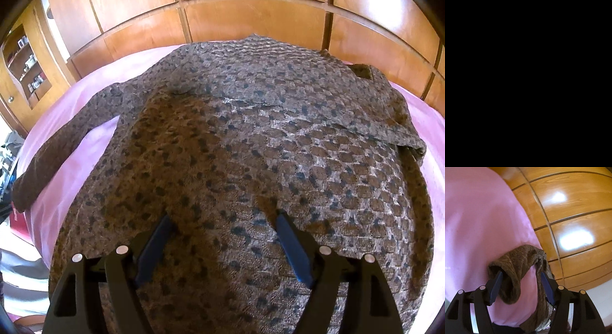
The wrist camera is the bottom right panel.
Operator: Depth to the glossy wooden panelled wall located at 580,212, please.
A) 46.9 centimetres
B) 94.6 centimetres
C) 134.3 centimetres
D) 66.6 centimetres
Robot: A) 46.9 centimetres
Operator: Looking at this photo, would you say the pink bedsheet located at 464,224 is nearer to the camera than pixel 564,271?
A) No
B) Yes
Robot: B) Yes
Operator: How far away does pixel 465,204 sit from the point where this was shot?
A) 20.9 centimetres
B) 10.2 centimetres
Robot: B) 10.2 centimetres
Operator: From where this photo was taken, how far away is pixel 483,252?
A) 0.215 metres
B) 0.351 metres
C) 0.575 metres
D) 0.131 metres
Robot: D) 0.131 metres
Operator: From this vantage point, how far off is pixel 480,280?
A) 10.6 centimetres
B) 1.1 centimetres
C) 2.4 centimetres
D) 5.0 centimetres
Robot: A) 10.6 centimetres
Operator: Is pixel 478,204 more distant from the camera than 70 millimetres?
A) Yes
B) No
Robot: A) Yes
